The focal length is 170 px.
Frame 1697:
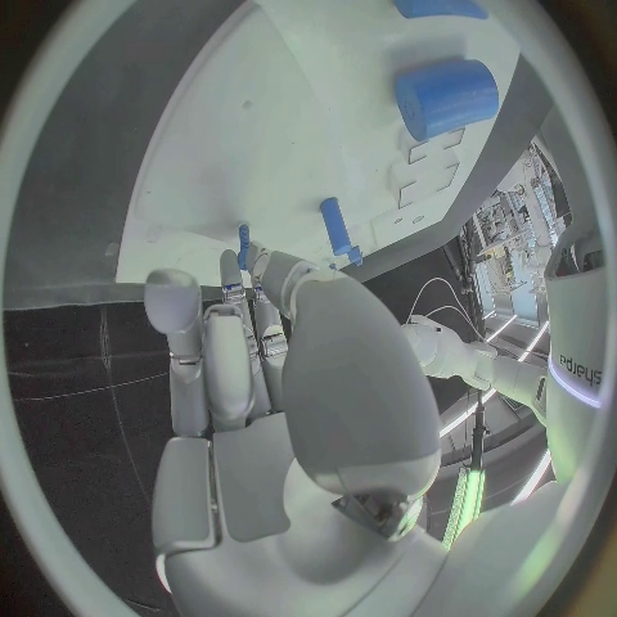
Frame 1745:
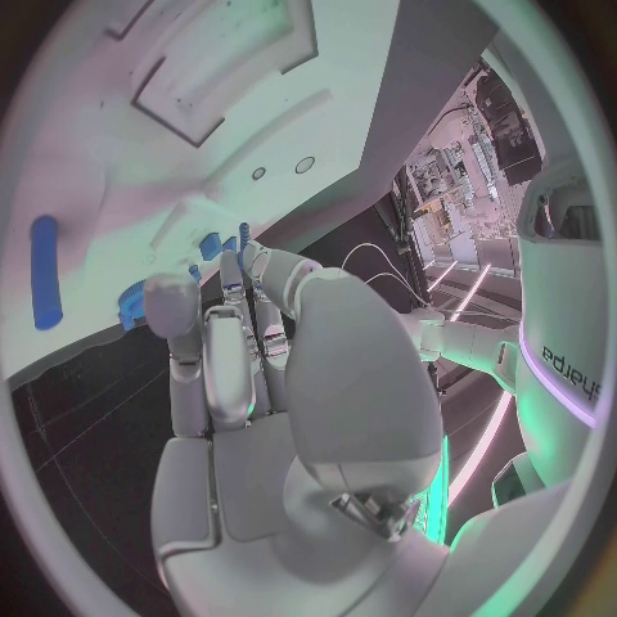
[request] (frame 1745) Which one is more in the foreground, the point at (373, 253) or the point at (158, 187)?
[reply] the point at (158, 187)
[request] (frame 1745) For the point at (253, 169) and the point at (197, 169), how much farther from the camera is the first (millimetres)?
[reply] 33 mm
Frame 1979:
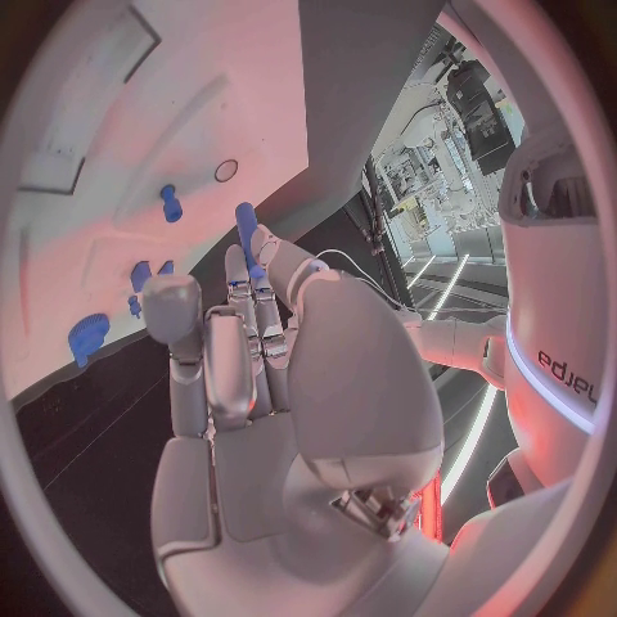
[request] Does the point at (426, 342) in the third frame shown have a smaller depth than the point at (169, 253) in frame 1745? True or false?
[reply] false
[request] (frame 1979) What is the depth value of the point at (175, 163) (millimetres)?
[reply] 82 mm
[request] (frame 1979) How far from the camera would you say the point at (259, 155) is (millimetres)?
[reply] 137 mm
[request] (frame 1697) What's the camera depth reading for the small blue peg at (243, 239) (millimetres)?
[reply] 123 mm
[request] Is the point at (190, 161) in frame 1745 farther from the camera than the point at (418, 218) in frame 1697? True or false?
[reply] false
